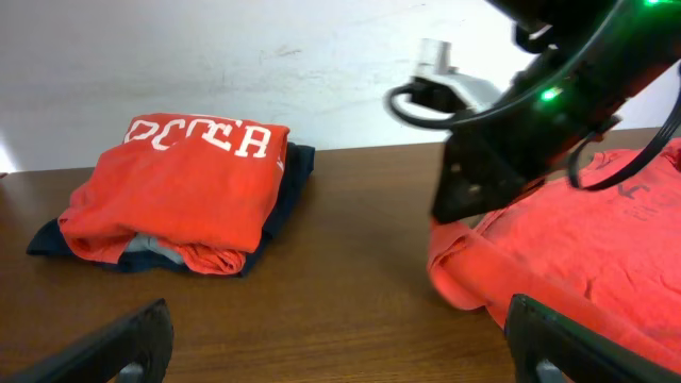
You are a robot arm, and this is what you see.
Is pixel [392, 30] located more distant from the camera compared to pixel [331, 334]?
yep
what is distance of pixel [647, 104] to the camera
24.6 in
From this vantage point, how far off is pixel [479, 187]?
9.9 in
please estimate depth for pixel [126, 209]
12.7 in
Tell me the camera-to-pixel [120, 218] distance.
12.4 in
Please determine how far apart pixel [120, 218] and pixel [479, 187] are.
12.3 in
